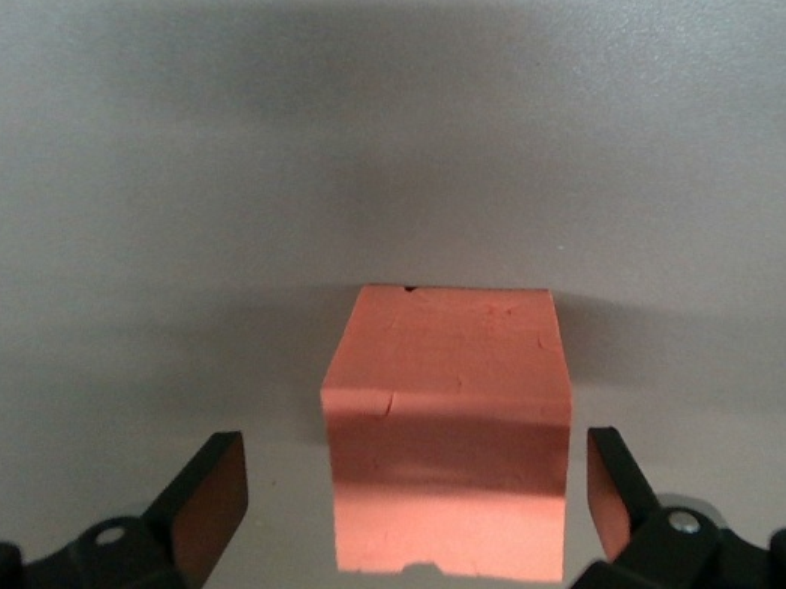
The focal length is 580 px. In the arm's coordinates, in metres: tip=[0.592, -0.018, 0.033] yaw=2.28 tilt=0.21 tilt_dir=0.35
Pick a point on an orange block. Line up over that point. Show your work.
Orange block: pixel (447, 439)
Going straight down, the gripper lands at: (417, 442)
Offset right in the picture ≈ 0.009 m
Offset up in the picture ≈ 0.011 m
Picture right, in the arm's axes = (cos(yaw), sin(yaw)) = (cos(2.28), sin(2.28)) = (-0.651, 0.759)
Picture up, in the arm's axes = (-sin(yaw), cos(yaw)) = (-0.759, -0.651)
Move = offset right × picture right + offset up × picture up = 0.009 × (-0.651, 0.759) + 0.011 × (-0.759, -0.651) = (-0.014, 0.000) m
Target = tip + move = (0.592, -0.018) + (-0.014, 0.000) = (0.578, -0.018) m
Distance to move = √((-0.014)² + 0.000²) = 0.014 m
Lined up before the move (within 0.02 m)? 0.014 < 0.02, so yes
